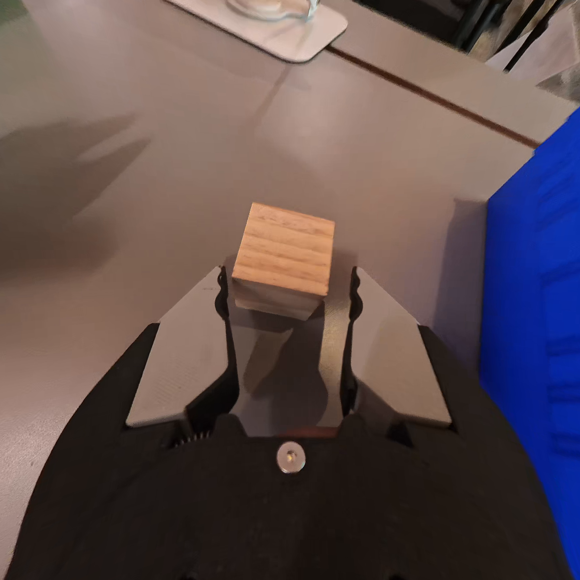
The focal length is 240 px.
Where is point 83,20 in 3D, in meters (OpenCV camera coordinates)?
(-0.227, -0.297, 0.268)

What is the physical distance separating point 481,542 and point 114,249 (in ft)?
0.71

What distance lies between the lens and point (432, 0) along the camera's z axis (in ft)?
3.08

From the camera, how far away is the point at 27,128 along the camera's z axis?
200 millimetres

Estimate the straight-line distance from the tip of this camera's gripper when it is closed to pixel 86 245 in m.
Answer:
0.14

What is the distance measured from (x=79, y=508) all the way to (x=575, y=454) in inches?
6.88

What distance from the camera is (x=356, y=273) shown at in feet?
0.41

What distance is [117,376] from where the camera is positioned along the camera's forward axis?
0.07m

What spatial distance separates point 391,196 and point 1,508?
327 mm

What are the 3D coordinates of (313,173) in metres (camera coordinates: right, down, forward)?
(0.023, -0.110, 0.231)

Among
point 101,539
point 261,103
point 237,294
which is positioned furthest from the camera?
point 261,103

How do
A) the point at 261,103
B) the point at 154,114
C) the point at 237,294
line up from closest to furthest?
the point at 237,294 < the point at 154,114 < the point at 261,103

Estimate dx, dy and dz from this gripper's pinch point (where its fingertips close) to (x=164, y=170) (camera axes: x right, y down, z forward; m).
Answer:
(-0.105, -0.087, 0.053)

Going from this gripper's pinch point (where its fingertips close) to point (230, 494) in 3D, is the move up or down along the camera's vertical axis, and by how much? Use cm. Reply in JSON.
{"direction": "down", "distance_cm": 5.2}

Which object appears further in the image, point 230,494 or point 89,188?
point 89,188

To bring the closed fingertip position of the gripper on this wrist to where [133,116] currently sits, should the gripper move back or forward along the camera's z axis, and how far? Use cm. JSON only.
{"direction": "forward", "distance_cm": 7.1}

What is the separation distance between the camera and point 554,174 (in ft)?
0.57

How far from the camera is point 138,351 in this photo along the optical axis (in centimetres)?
7.8

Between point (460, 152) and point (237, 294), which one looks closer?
point (237, 294)

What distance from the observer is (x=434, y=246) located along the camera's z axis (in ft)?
0.72

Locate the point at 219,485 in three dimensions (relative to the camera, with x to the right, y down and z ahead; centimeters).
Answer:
(-1.3, 3.7, 4.5)

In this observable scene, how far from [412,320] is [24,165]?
0.29 metres

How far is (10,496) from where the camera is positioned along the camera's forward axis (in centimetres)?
11.6

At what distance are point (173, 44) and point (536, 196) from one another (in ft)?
1.28

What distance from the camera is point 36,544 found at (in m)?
0.04

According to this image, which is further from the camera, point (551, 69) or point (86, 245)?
point (551, 69)

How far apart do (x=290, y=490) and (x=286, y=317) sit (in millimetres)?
128
